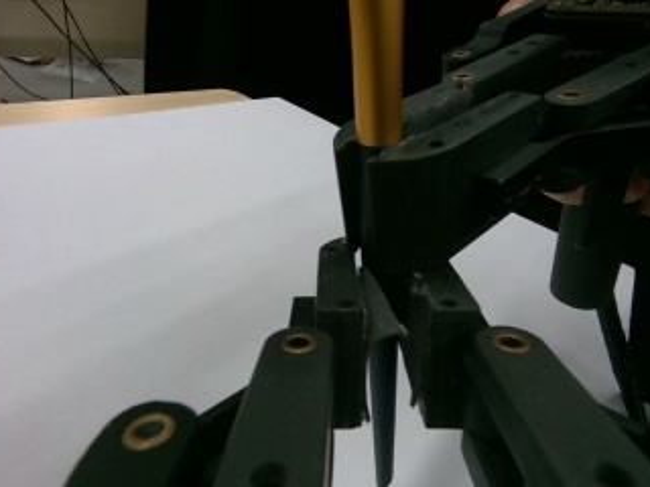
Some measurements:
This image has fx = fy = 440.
In camera coordinates, the spot at (234, 252) has a depth of 318 mm.
Relative to the spot at (579, 116), the spot at (309, 197) is further back by 327 mm.
In this image, the depth of the spot at (382, 82) is roughly 69 mm.
Out of the spot at (443, 463) and the spot at (486, 274), closest to the camera is the spot at (443, 463).
The direct distance between the spot at (443, 463) and the spot at (309, 197) works out to 259 mm.
The Euclidean distance from the spot at (579, 116) to the spot at (72, 157) measures 383 mm.
